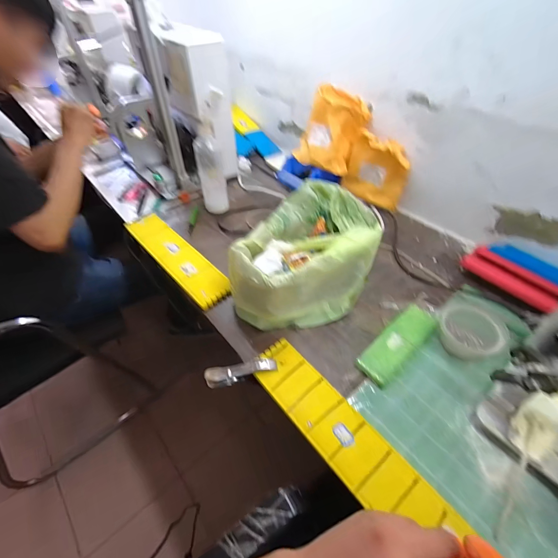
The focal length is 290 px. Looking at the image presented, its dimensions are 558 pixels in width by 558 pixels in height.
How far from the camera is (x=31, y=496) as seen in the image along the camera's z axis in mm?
895

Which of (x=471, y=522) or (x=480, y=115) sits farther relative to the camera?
(x=480, y=115)

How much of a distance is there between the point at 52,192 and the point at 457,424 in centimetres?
84.9

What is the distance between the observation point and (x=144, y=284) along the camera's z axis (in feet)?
3.65

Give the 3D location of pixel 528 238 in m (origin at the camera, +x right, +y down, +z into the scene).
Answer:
(0.530, -0.085, 0.617)

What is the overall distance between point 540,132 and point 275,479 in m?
1.20

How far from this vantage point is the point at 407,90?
65.7 cm

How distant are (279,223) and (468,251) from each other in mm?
465

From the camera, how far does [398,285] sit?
0.62 m

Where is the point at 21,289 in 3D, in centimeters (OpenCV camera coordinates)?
(-55.4, 2.2, 62.5)

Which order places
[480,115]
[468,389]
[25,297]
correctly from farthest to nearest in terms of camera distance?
1. [25,297]
2. [480,115]
3. [468,389]

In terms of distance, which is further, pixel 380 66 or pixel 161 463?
pixel 161 463

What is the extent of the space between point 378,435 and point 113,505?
0.94 metres

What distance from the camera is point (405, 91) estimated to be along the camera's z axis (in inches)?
26.11

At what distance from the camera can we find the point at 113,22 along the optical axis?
101.2 centimetres

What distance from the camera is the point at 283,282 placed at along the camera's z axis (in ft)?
1.55

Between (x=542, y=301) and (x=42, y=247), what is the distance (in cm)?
95.6

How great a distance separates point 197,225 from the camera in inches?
29.58

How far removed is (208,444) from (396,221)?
95.0cm

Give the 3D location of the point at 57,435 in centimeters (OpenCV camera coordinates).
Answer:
(-80.1, 56.5, 104.8)

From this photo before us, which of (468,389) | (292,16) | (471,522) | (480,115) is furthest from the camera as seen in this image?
(292,16)

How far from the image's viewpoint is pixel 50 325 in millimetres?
669

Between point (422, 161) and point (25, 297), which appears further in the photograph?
point (422, 161)
